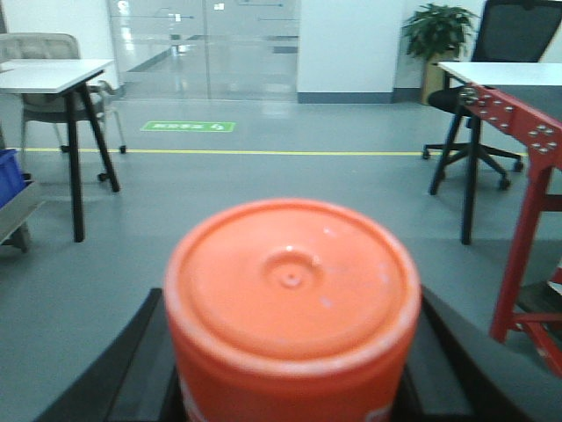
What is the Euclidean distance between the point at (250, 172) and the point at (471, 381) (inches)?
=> 109.2
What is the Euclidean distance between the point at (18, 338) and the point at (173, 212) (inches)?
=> 38.6
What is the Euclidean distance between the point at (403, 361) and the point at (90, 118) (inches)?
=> 94.4
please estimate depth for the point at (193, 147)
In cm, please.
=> 329.1
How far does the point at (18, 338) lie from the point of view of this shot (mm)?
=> 1509
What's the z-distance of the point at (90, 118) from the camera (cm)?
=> 222.2
